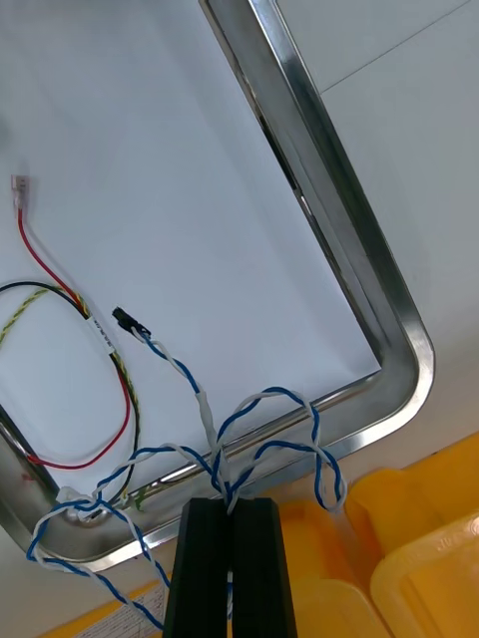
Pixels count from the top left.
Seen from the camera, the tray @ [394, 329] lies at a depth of 20.7 centimetres.
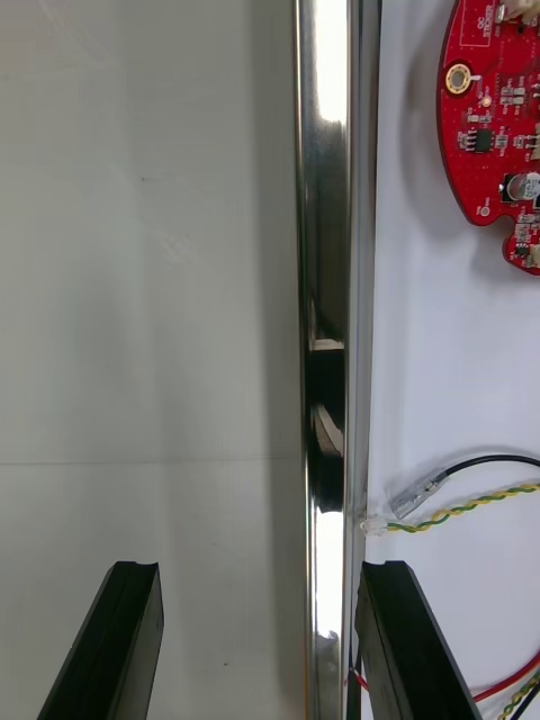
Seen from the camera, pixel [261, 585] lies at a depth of 16.4 centimetres.
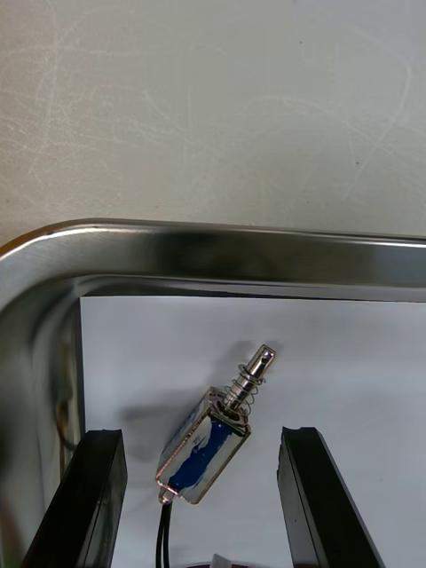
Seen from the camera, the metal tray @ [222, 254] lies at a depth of 7.5 centimetres.
